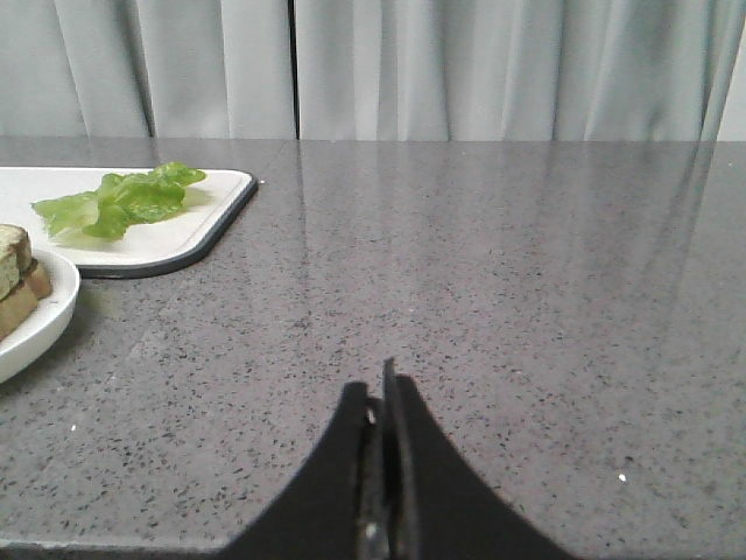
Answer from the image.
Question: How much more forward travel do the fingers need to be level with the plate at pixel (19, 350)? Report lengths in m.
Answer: 0.137

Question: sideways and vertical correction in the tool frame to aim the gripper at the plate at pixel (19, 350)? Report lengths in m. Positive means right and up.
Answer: -0.165, -0.059

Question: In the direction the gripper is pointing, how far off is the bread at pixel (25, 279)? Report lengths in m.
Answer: 0.206

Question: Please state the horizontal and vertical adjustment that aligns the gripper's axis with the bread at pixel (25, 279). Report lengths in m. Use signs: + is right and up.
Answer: -0.200, -0.051

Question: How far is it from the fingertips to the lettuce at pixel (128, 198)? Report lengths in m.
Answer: 0.407

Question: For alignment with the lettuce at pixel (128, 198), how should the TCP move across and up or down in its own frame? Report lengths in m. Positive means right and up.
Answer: -0.198, -0.041

